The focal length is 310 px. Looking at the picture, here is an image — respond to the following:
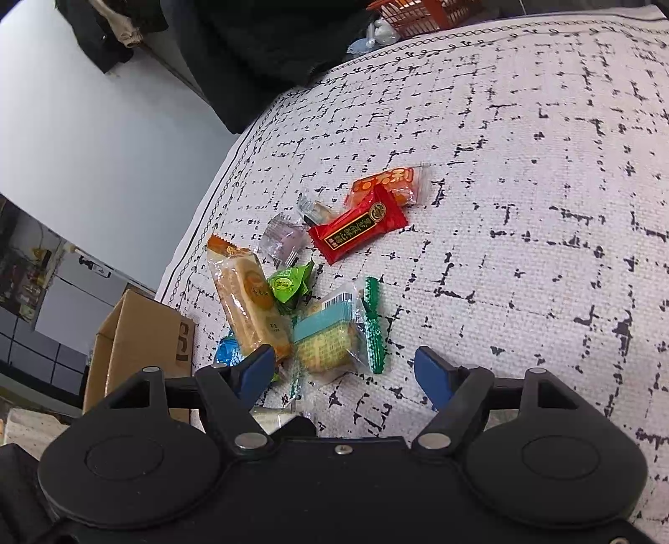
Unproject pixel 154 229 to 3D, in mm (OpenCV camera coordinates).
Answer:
(-855, -210, 1212)

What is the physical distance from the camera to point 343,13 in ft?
1.330

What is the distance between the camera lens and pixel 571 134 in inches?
5.75

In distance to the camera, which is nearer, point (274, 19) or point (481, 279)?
point (481, 279)

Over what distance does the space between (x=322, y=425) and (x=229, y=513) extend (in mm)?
148

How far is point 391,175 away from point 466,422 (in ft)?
0.590

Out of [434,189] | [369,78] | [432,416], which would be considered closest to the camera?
[432,416]

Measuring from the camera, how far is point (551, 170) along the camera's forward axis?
0.490 feet

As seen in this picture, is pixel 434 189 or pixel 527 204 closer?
pixel 527 204

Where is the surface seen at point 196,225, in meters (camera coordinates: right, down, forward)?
(-0.243, -0.083, 0.472)

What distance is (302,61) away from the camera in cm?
39.7

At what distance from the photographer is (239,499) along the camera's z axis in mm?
40

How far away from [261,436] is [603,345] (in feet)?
0.458

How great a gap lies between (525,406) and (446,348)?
0.084 meters

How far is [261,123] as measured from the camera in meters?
0.485

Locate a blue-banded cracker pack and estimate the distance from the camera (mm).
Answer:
[330, 339], 178 mm

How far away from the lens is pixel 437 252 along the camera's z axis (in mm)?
180

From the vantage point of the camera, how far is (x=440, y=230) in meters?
0.185
